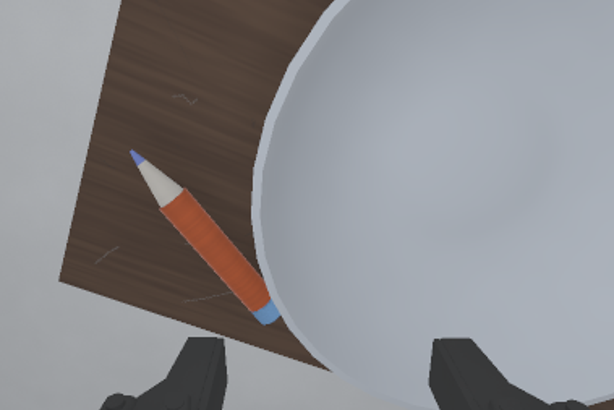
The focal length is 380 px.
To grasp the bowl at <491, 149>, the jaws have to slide right.
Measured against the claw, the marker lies left.
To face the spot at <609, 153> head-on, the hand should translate 12.5cm to the right and 5.4cm up.
